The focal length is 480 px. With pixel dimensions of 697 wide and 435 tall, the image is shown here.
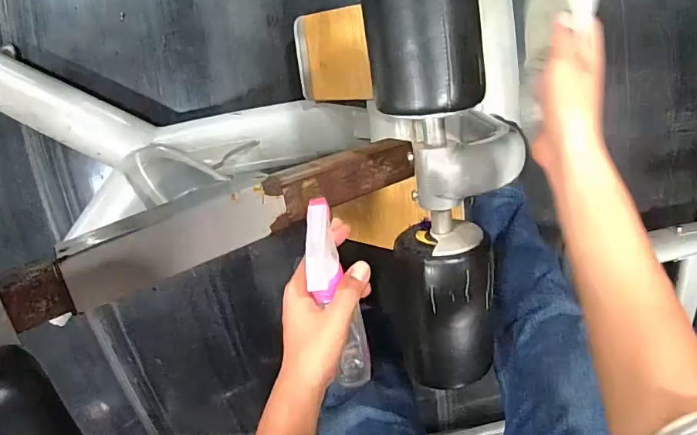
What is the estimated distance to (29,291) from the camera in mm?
367

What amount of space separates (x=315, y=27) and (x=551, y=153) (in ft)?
1.82

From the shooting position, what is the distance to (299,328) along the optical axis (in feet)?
1.31

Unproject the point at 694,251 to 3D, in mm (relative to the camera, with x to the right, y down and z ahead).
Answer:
(819, 79, 904)

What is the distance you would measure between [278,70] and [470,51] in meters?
0.55

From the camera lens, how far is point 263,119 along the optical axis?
2.816 ft

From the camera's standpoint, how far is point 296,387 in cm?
38.1

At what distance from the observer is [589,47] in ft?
1.09

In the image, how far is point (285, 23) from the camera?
2.842 ft

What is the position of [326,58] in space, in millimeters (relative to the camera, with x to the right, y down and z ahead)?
(-40, -274, 788)

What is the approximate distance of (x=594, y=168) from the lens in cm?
31.0

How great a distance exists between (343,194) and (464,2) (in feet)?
0.86

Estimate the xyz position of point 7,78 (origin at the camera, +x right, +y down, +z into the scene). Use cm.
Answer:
(-73.9, -30.2, 79.8)

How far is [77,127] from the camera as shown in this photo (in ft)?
2.77

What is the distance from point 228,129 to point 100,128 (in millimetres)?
280

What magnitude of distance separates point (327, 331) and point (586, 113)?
267 millimetres

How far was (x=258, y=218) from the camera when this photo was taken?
1.636 feet
